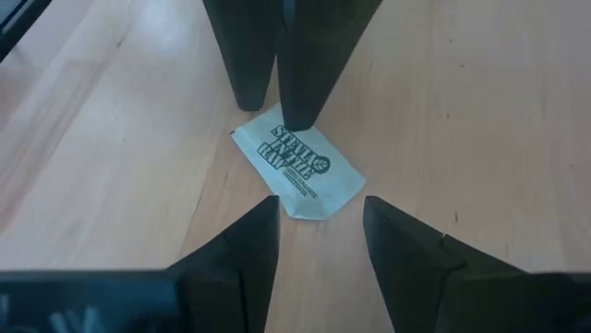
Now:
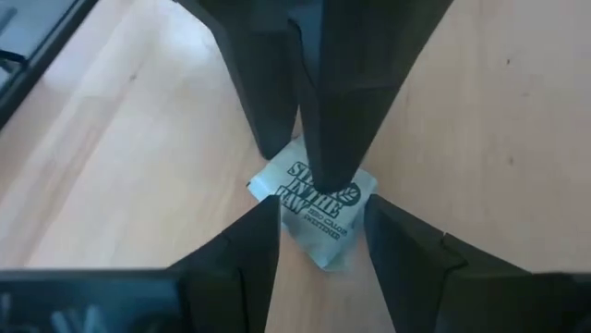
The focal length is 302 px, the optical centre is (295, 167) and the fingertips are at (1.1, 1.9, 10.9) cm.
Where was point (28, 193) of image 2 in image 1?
[11, 151]
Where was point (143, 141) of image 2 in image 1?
[129, 105]
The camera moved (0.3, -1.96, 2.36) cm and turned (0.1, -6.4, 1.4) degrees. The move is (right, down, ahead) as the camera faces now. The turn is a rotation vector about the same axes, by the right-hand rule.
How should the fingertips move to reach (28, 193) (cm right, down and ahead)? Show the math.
Same point in image 1: (11, 151)
Lens distortion: small
Without the rotation = (11, 151) rotated by (-0.1, 6.4, -1.4) degrees = (68, 159)
Shift in x = 68 - 28 = 40 px
Pixels from centre = 68 - 295 = -227 px
Depth = (focal length × move right - pixels from centre × move ahead) / shift = (302 × 0.3 - (-227) × 2.36) / 40 = (90.6 - (-535.72)) / 40 = 626.32 / 40 = 15.7 cm
Right of the camera ≈ -14.1 cm
Down from the camera ≈ 1.4 cm
Offset = (right, down, depth) - fingertips = (-14.1, 1.4, 15.7) - (1.1, 1.9, 10.9) = (-15.2, -0.5, 4.8) cm
Between the fingers? no
